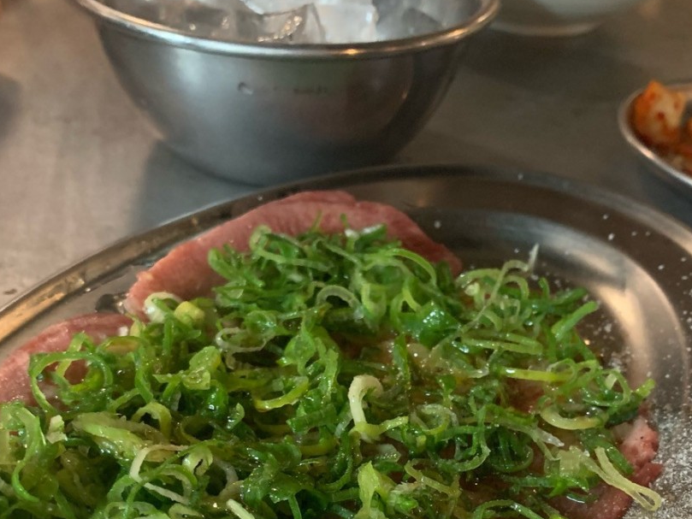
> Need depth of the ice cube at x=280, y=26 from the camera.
approximately 0.373 metres
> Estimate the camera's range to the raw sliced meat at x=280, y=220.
approximately 0.320 metres
